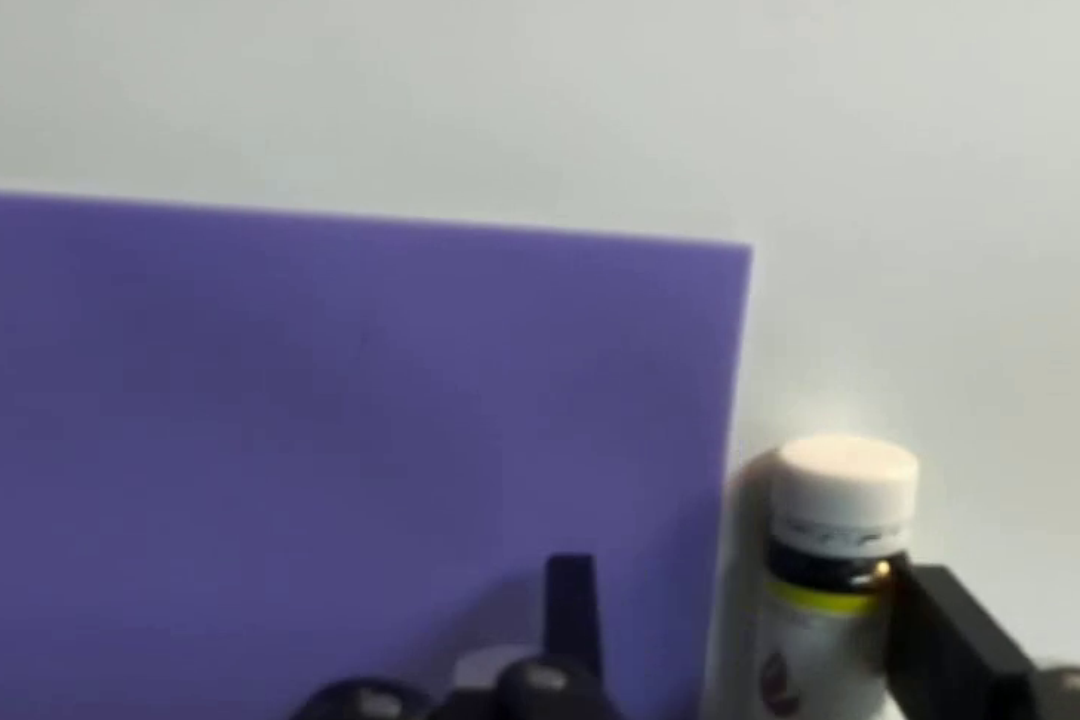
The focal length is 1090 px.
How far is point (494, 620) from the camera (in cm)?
18.1
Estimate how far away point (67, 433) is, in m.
0.158
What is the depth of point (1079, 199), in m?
0.175
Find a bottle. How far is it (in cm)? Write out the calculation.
Pixel: (842, 494)
Opposite edges: (755, 640), (883, 653)
Apparent size = sqrt((883 - 755)^2 + (653 - 640)^2) = 129 px
Physical size: about 2.0 cm
Depth = focal length * physical size / apparent size = 1090 * 2.0 / 129 = 16.9 cm
